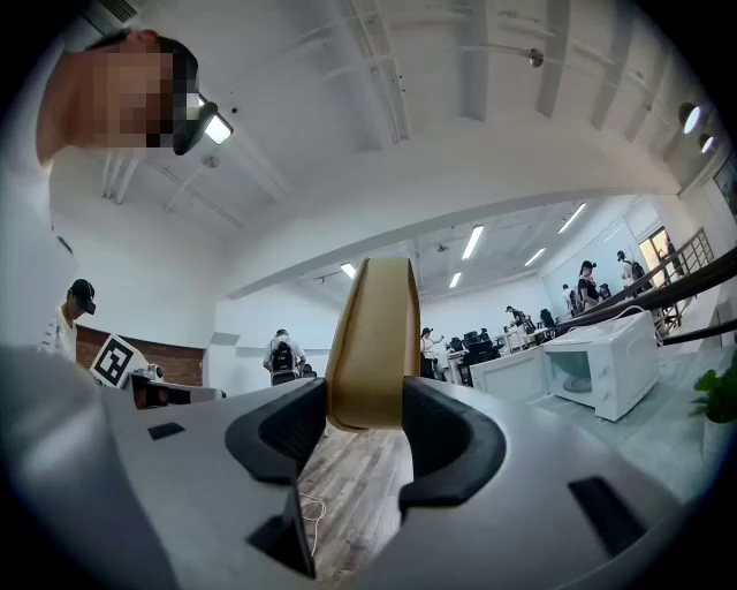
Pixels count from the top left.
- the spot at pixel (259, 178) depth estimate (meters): 1.79
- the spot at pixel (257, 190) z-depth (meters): 2.02
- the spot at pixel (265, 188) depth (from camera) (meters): 1.95
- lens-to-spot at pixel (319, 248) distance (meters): 1.72
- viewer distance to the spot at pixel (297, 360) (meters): 2.39
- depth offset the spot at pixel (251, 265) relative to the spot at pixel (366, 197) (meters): 0.27
